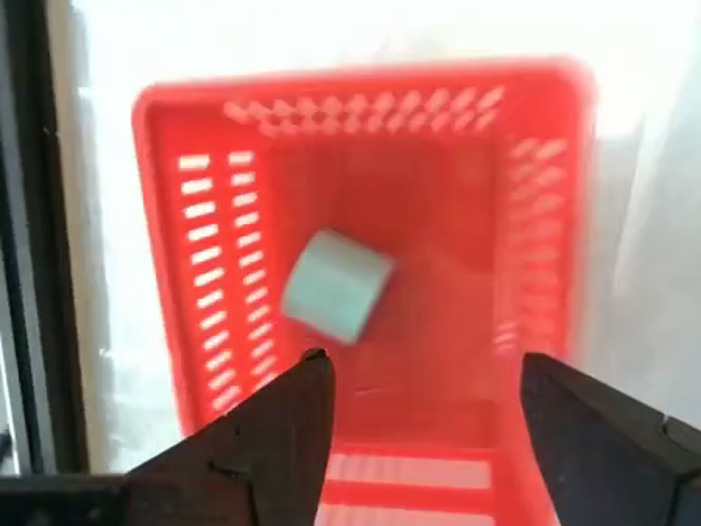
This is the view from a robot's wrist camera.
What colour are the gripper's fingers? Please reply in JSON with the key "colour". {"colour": "black"}
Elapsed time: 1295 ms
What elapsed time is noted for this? The elapsed time noted is 1295 ms.
gripper aperture needed for the teal block seen at (337, 285)? about 3.1 cm
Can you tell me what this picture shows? A robot gripper is poised over a red plastic basket with slotted sides, which holds a single pale blue-green object and sits on a bright whitish surface.
Of the two, the teal block seen at (337, 285) and the red basket seen at (349, 95), which one is farther back? the teal block
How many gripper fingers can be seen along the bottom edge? Two
